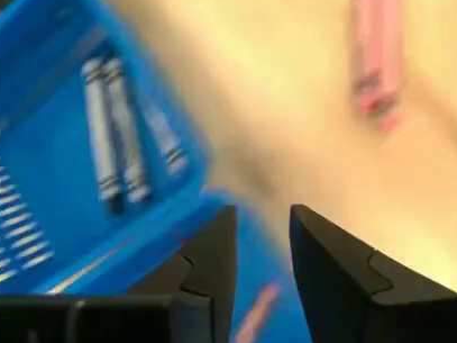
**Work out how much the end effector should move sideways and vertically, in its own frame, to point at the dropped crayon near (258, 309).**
Go 0.1 in to the right and 3.3 in down.

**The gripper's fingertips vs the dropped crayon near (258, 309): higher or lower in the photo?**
In the photo, the gripper's fingertips appear higher than the dropped crayon near (258, 309).

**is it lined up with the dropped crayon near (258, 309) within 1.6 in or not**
no

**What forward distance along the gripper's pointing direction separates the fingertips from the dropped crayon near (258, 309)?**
1.9 in ahead.

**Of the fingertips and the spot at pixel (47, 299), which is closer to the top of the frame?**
The fingertips are closer to the top edge than the spot at pixel (47, 299).

